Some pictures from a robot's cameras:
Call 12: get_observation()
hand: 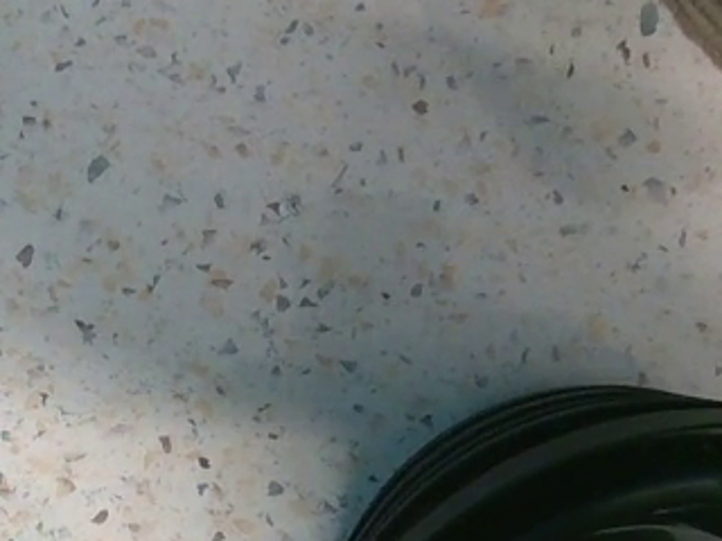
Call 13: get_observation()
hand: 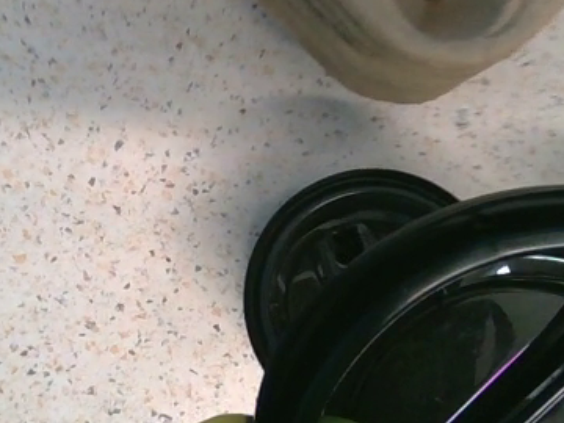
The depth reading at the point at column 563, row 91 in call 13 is 28.0 cm.
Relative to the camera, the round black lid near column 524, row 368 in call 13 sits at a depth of 10.3 cm.
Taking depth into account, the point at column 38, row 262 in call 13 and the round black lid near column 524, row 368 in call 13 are 20.5 cm apart.
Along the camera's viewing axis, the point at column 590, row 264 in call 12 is 15.0 cm out.
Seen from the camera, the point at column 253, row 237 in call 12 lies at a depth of 15.0 cm.
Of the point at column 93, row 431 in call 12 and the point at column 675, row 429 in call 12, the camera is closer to the point at column 675, row 429 in call 12.
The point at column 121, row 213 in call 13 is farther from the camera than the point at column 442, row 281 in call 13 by 17.4 cm.
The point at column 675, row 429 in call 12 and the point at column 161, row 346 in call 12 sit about 9.5 cm from each other.
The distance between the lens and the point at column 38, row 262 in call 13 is 25.0 cm.
